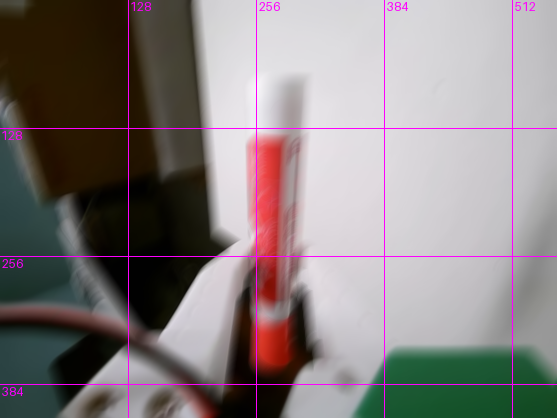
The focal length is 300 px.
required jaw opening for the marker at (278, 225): 2.1 cm.
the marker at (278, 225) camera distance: 13.2 cm.
